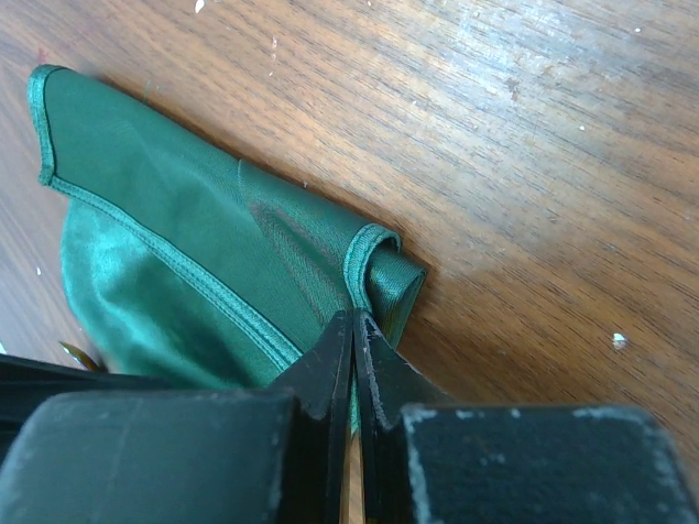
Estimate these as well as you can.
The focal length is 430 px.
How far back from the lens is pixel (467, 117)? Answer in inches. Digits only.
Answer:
4.6
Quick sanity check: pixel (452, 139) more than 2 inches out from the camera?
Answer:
Yes.
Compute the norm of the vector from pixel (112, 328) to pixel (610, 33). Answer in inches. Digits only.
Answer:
11.4
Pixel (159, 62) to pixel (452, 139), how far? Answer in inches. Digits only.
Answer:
6.0
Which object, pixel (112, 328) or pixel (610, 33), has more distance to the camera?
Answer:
pixel (112, 328)
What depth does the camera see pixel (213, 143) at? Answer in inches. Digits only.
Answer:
7.5
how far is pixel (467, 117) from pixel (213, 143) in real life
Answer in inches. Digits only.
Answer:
4.6
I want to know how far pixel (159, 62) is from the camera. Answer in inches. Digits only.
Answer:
7.9
